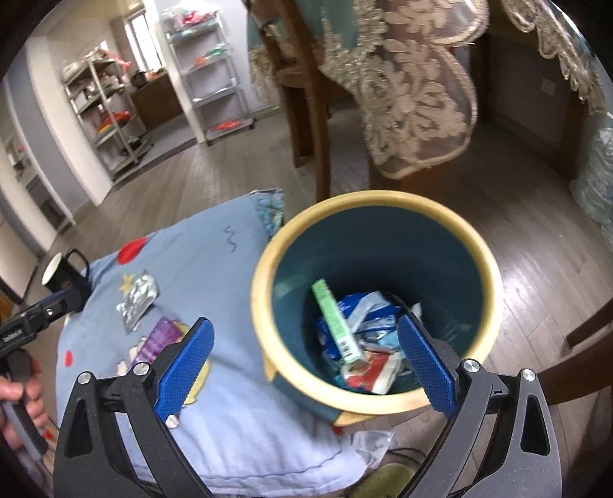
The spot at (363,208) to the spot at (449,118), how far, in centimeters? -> 16.3 centimeters
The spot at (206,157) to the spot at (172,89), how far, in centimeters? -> 238.4 centimeters
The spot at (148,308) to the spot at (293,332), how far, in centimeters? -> 22.6 centimeters
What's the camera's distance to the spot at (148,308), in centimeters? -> 29.5 centimeters
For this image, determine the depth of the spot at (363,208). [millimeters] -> 303 millimeters
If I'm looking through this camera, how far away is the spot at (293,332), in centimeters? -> 28.1 centimeters
